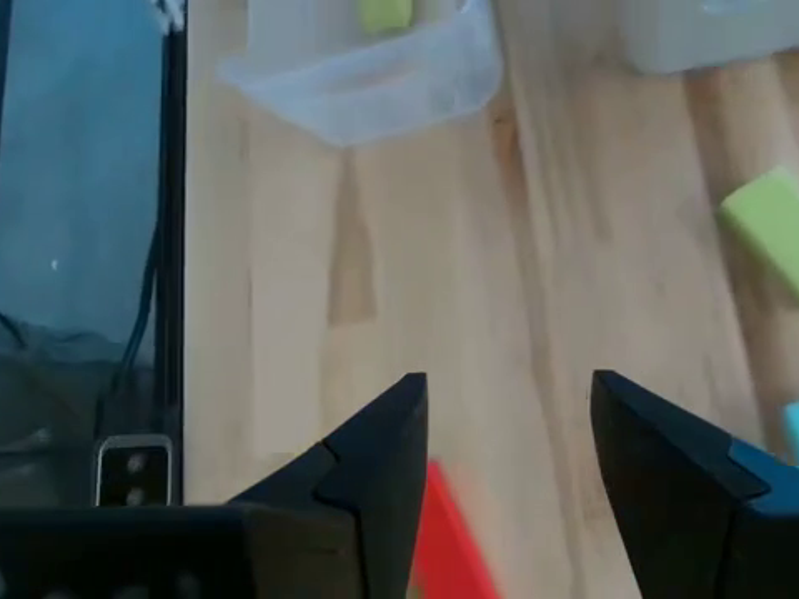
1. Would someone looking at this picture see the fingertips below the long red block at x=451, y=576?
No
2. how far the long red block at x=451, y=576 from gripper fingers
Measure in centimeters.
19.7 cm
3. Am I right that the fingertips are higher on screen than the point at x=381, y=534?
Yes
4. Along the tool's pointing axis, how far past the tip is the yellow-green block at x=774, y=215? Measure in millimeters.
150 mm
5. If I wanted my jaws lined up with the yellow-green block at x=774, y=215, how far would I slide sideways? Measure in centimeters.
Right by 13.1 cm
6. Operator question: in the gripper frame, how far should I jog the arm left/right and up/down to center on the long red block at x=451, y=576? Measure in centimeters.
Left by 1.7 cm and down by 16.5 cm
